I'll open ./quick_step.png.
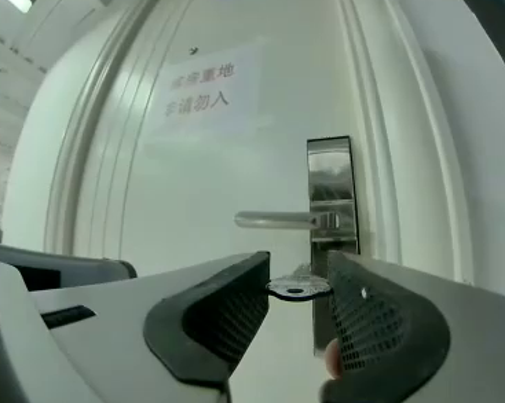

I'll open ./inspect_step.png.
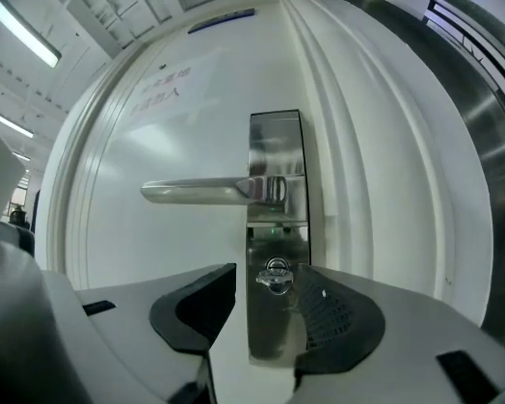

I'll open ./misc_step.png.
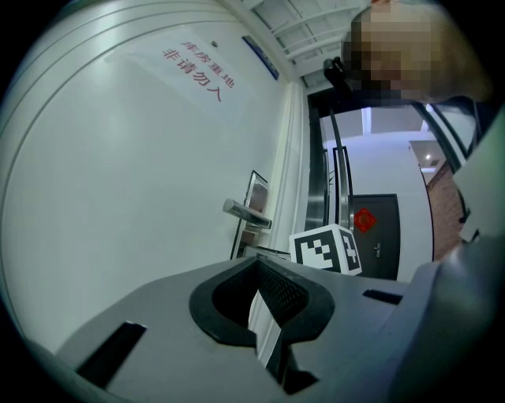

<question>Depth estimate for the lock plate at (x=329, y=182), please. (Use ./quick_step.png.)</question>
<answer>About 27.9 centimeters</answer>
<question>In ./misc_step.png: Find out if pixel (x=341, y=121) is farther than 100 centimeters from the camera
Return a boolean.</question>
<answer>True</answer>
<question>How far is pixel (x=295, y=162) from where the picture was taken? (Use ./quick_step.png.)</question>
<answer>About 31.3 centimeters</answer>
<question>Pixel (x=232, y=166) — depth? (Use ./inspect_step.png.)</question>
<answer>About 17.7 centimeters</answer>
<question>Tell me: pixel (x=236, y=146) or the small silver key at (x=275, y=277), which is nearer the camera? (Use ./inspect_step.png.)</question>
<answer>The small silver key at (x=275, y=277)</answer>
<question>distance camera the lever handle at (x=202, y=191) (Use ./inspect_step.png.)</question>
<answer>About 10.9 centimeters</answer>
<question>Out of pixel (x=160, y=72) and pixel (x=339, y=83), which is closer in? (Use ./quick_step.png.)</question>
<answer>Pixel (x=339, y=83)</answer>
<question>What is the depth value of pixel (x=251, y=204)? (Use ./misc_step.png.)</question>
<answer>About 28.5 centimeters</answer>
